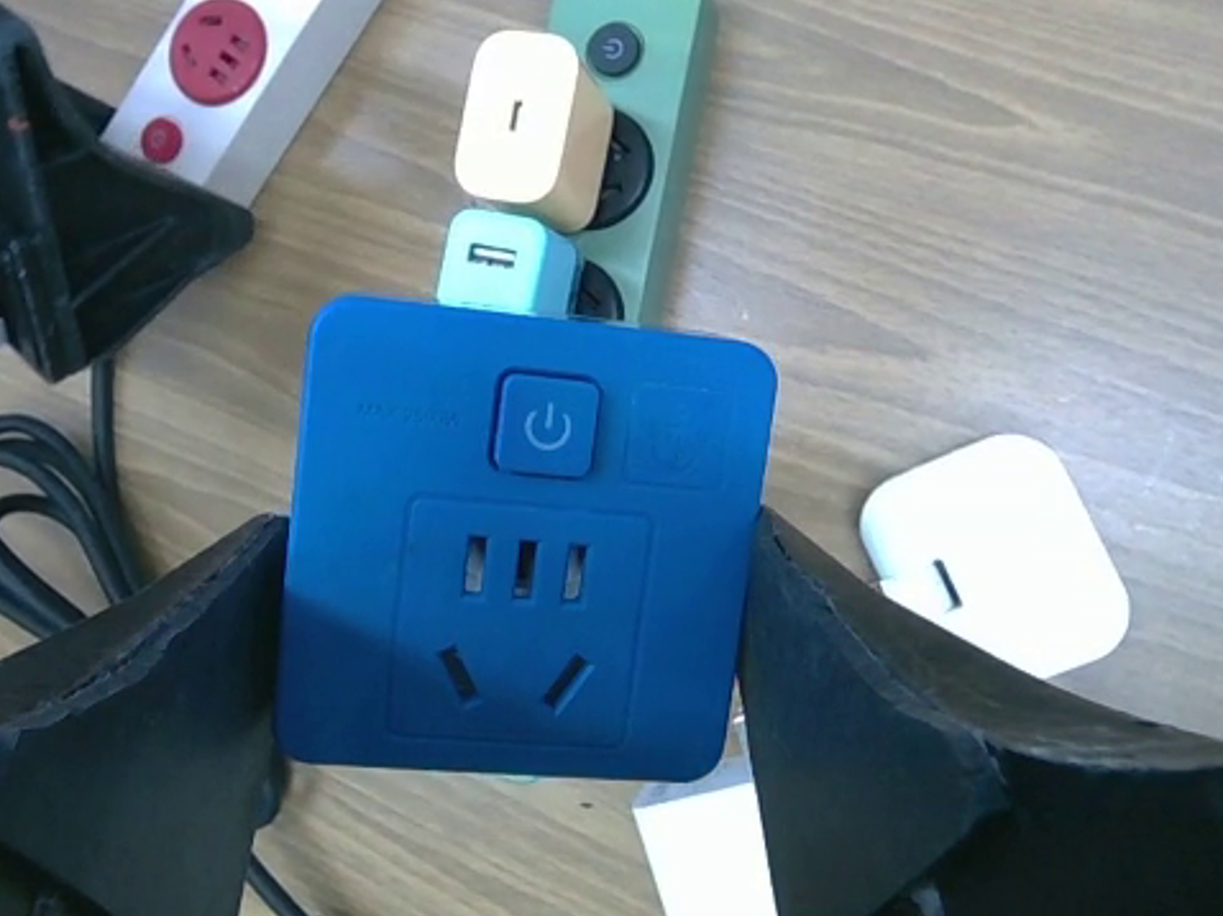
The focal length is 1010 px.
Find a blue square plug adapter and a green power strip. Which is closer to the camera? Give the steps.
Blue square plug adapter: pixel (530, 489), depth ≈ 12.7 cm
Green power strip: pixel (633, 8), depth ≈ 29.4 cm
Compare the depths: 12.7 < 29.4
Answer: blue square plug adapter
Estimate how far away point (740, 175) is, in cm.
31.2
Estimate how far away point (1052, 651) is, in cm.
26.7
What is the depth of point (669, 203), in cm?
30.0
